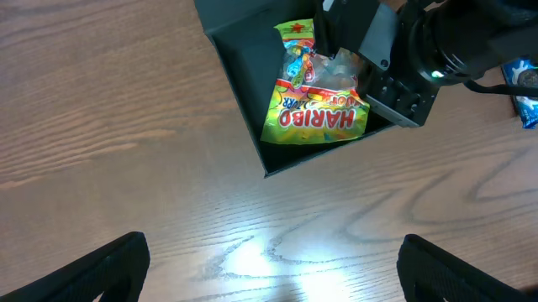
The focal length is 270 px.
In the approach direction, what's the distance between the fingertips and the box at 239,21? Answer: 10.8 in
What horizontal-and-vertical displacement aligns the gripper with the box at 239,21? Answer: left by 1.4 in, up by 2.7 in
